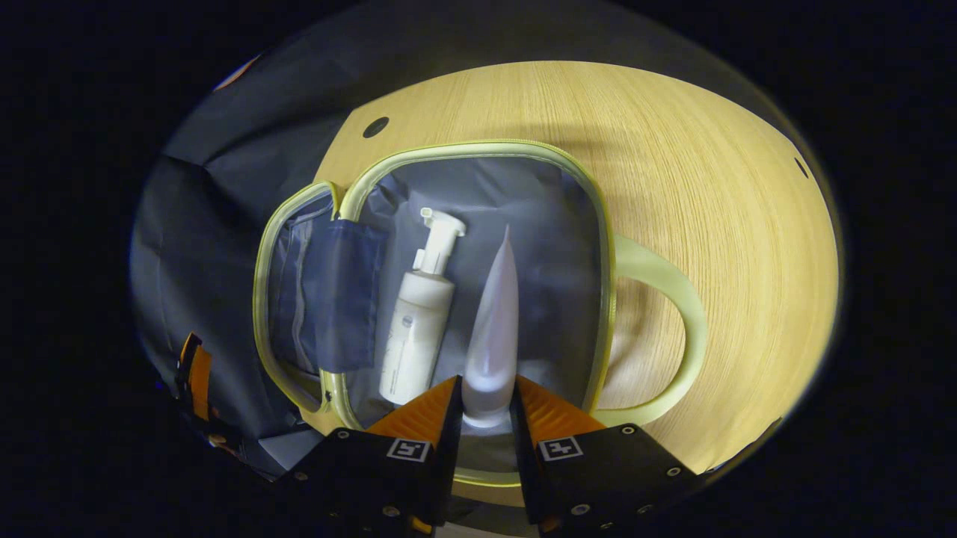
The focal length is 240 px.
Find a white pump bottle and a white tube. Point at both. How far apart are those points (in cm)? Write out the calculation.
White pump bottle: at (419, 329), depth ≈ 18.6 cm
White tube: at (495, 321), depth ≈ 11.3 cm
Gap in the image plane ≈ 6.1 cm
Depth gap = 18.6 - 11.3 = 7.3 cm
Total distance = √(gap in the image plane² + depth gap²) = √(6.1² + 7.3²) = 9.5 cm
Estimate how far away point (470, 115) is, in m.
0.23
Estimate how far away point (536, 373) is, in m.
0.17
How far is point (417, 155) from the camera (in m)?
0.17
